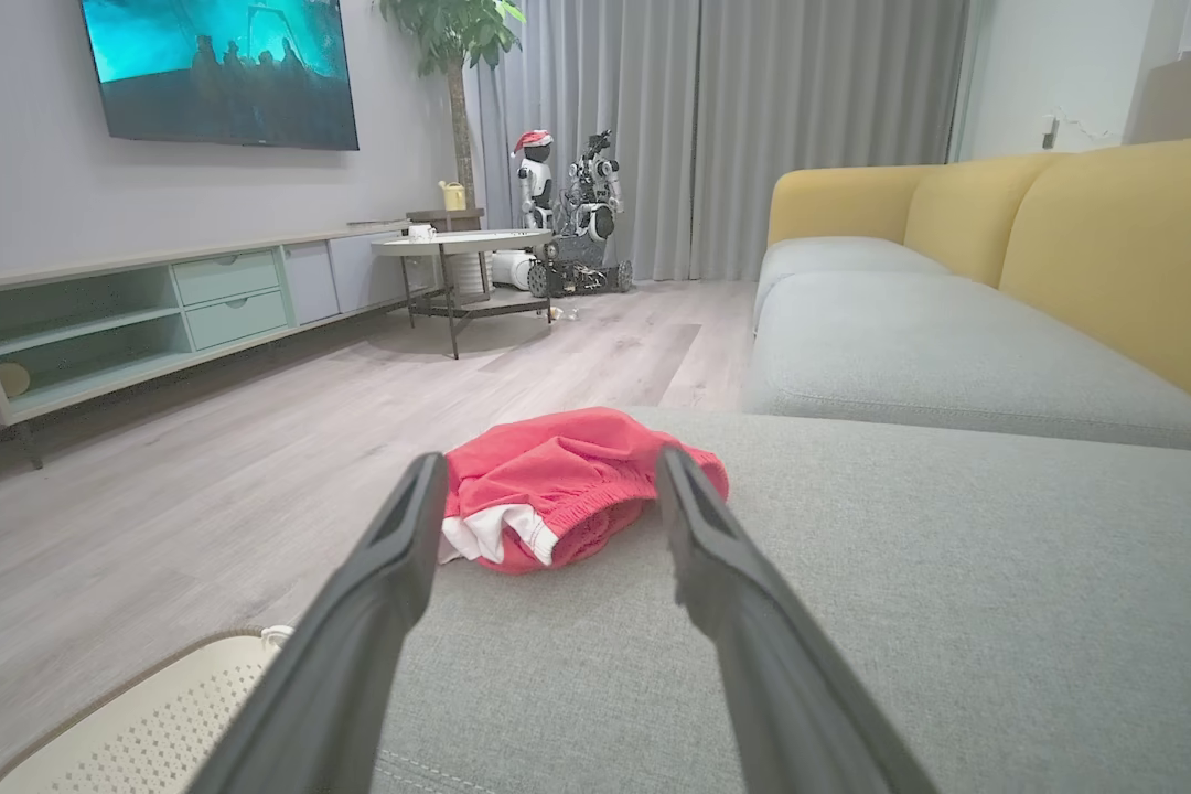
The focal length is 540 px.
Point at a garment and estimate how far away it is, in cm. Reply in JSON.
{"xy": [559, 484], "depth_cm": 36.2}
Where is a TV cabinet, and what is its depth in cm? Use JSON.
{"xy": [139, 309], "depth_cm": 170.1}
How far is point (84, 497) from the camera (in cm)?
124.1
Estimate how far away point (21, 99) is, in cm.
145.6
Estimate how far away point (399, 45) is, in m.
2.975
